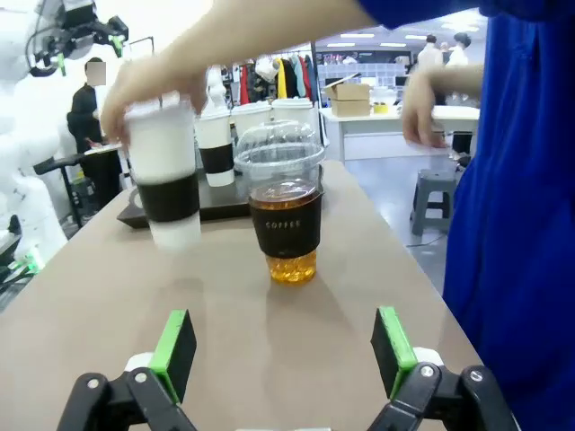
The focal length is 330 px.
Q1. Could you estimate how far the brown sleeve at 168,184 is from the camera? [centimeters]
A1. 32.6 cm

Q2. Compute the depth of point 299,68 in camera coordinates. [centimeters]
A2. 380.5 cm

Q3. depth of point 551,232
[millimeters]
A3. 204 mm

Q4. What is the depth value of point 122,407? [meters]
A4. 0.083 m

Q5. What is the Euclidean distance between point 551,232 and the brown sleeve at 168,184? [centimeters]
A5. 36.3 cm

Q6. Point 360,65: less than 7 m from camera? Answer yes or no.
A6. yes

